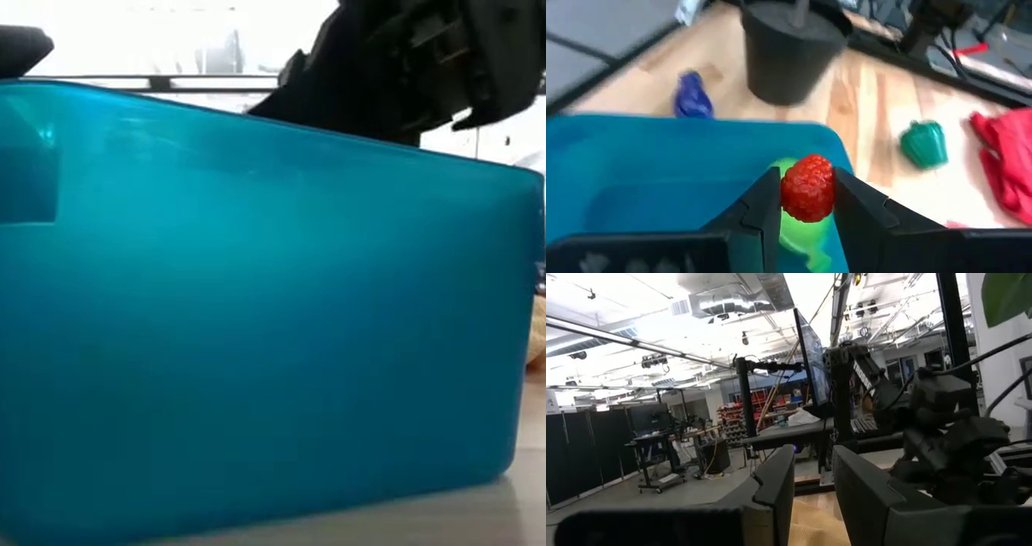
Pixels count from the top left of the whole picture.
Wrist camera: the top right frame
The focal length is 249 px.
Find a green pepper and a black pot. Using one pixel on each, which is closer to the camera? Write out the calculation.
Green pepper: at (923, 143), depth ≈ 26.6 cm
Black pot: at (789, 48), depth ≈ 22.1 cm
Comparison: 22.1 < 26.6
Closer: black pot
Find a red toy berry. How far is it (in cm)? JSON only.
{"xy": [808, 176], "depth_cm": 9.6}
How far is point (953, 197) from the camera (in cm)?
26.8
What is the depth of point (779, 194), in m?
0.086
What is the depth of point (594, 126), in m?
0.150
